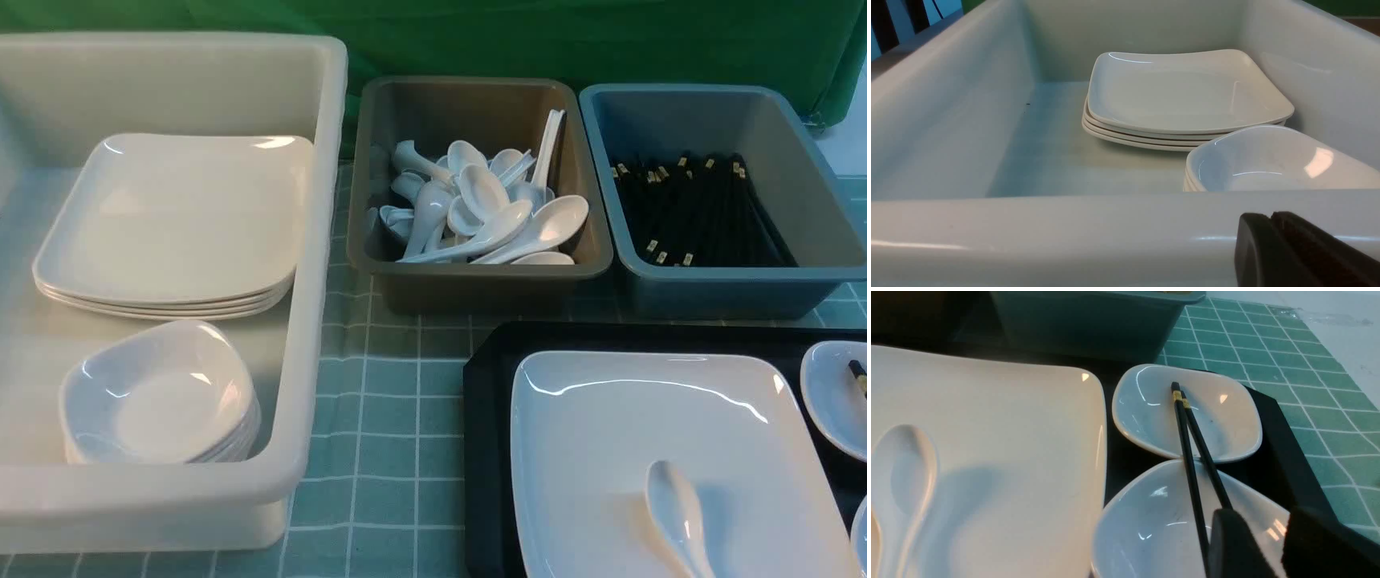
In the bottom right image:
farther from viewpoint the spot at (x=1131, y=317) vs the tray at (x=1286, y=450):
spot at (x=1131, y=317)
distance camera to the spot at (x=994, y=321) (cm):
43.7
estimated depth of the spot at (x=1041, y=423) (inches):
12.2
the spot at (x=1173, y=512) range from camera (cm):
25.5
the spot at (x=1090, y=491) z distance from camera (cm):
26.2
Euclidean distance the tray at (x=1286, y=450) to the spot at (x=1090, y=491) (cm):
15.4
